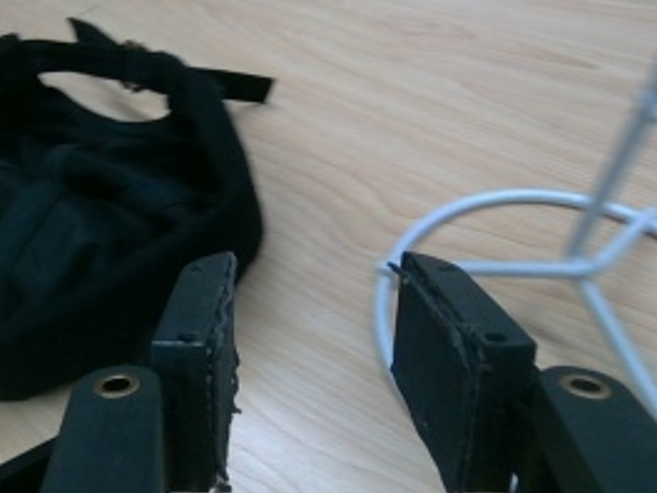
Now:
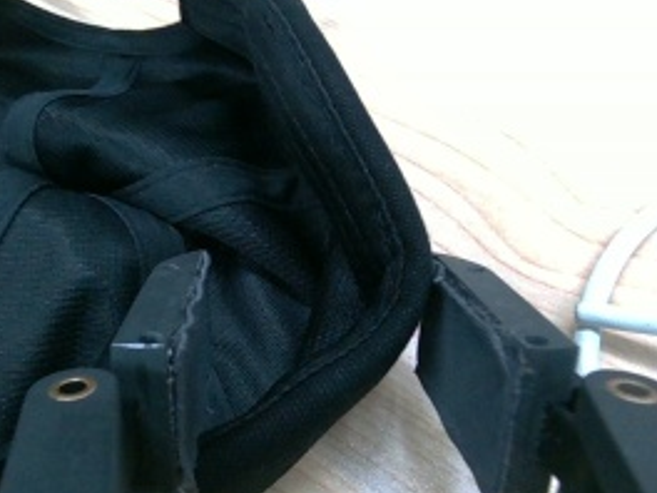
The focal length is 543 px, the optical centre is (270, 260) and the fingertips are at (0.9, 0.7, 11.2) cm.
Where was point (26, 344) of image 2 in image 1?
[55, 276]
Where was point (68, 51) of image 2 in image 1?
[87, 128]
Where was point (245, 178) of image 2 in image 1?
[189, 191]
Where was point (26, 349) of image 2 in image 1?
[55, 279]
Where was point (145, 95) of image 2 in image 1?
[133, 148]
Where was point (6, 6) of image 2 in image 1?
[55, 97]
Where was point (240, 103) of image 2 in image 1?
[188, 155]
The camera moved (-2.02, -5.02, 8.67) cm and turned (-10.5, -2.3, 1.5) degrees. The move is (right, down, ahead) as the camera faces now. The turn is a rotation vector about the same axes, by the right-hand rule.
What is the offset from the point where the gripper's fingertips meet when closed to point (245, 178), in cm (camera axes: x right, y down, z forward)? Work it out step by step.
In image 1: (189, 191)
Lens distortion: small
Corrected for the turn = (189, 191) rotated by (10.5, 2.3, -1.5) degrees = (205, 89)
Disparity in y = 89 - 178 = -89 px
Pixels from centre = 89 - 260 = -171 px
Depth = (focal length * move down - pixels from centre * move ahead) / disparity = (543 * (-5.02) - (-171) * 8.67) / (-89) = (-2725.86 - (-1482.57)) / (-89) = -1243.29 / (-89) = 14.0 cm
Right of the camera = (x - centre x) * depth / focal length = (245 - 270) * 14.0 / 543 = -0.6 cm
Down from the camera = (y - centre y) * depth / focal length = (178 - 260) * 14.0 / 543 = -2.1 cm
From the fingertips = (right, down, depth) - fingertips = (-0.6, -2.1, 14.0) - (0.9, 0.7, 11.2) = (-1.5, -2.8, 2.8) cm
Between the fingers? no
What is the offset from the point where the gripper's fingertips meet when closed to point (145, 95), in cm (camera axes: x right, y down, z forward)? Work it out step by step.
In image 1: (133, 148)
Lens distortion: small
Corrected for the turn = (133, 148) rotated by (10.5, 2.3, -1.5) degrees = (145, 44)
Disparity in y = 44 - 95 = -51 px
Pixels from centre = 44 - 260 = -216 px
Depth = (focal length * move down - pixels from centre * move ahead) / disparity = (543 * (-5.02) - (-216) * 8.67) / (-51) = (-2725.86 - (-1872.72)) / (-51) = -853.14 / (-51) = 16.7 cm
Right of the camera = (x - centre x) * depth / focal length = (145 - 270) * 16.7 / 543 = -3.8 cm
Down from the camera = (y - centre y) * depth / focal length = (95 - 260) * 16.7 / 543 = -5.1 cm
From the fingertips = (right, down, depth) - fingertips = (-3.8, -5.1, 16.7) - (0.9, 0.7, 11.2) = (-4.7, -5.8, 5.5) cm
Between the fingers? no
